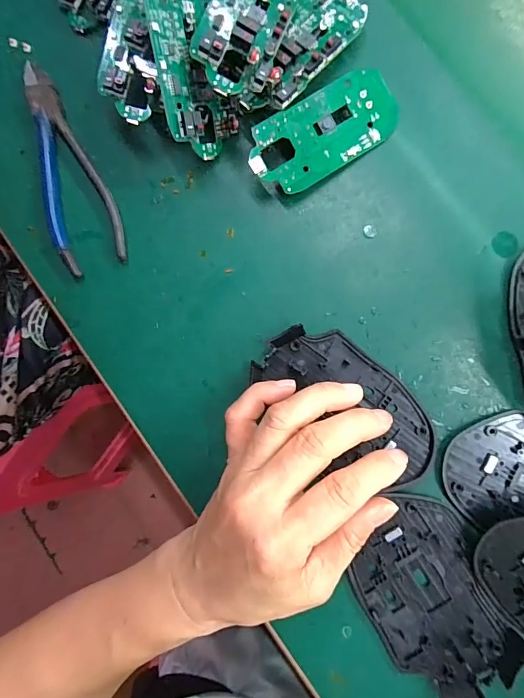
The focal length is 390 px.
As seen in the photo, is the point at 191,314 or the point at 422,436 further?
the point at 191,314

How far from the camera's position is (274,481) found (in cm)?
18.0

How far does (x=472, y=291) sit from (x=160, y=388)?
0.673 ft

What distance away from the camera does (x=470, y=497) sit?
229 mm

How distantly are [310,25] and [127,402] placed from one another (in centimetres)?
26.5

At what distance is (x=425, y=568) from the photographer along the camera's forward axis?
22.9 cm

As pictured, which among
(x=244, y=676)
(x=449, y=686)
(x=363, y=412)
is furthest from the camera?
(x=244, y=676)

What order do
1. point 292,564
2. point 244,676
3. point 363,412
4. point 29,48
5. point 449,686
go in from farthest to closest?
point 244,676 → point 29,48 → point 449,686 → point 363,412 → point 292,564

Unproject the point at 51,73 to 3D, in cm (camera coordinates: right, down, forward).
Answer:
(-14.6, -19.1, 27.0)

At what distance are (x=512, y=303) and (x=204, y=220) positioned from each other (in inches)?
7.77

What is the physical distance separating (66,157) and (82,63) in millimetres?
68

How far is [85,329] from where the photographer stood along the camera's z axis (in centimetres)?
26.2

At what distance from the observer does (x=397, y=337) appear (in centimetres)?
24.1

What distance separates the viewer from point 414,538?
9.04 inches

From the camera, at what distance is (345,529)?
0.644ft

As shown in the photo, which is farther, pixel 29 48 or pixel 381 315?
pixel 29 48

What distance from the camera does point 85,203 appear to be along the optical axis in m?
0.27

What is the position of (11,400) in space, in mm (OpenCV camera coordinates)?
(-261, 53, 407)

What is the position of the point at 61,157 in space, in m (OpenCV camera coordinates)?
(-0.137, -0.131, 0.265)

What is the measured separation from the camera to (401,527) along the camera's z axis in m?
0.23

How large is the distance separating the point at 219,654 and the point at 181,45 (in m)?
0.46

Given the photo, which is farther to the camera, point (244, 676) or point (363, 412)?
point (244, 676)

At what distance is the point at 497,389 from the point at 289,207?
170mm
